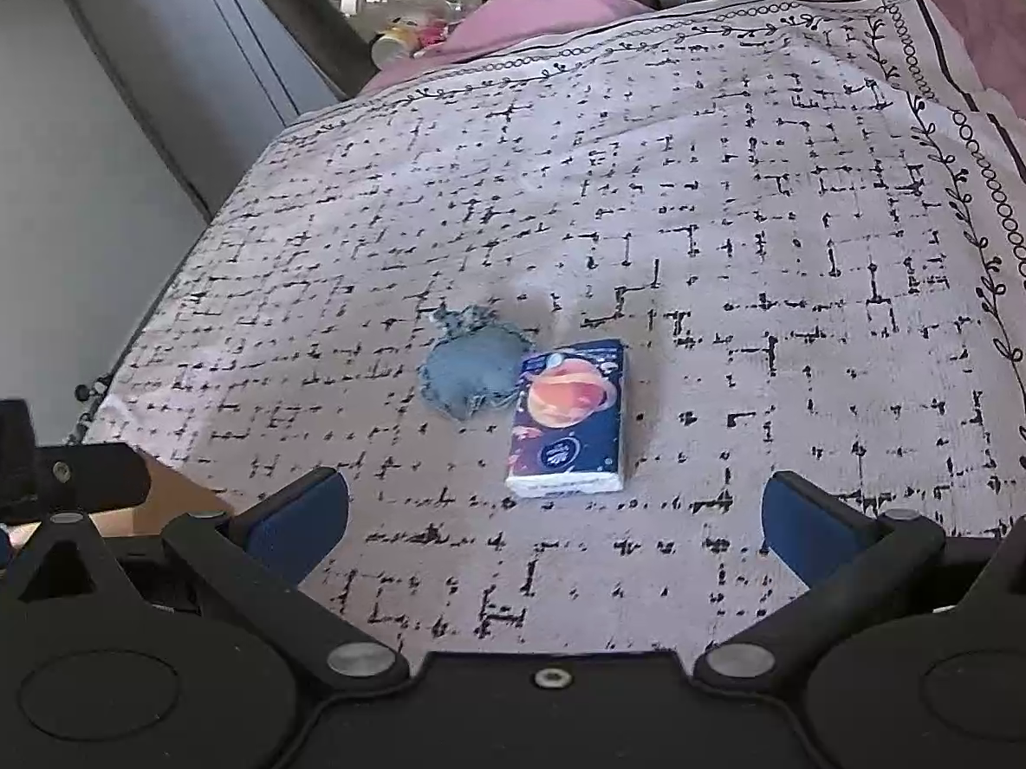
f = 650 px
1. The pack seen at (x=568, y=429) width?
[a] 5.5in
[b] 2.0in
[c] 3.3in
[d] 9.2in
b
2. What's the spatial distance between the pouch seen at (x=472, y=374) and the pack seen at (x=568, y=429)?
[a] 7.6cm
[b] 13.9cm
a
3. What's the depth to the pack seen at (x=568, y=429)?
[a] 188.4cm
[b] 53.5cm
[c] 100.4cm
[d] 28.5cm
d
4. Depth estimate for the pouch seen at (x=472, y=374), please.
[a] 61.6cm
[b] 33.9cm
b
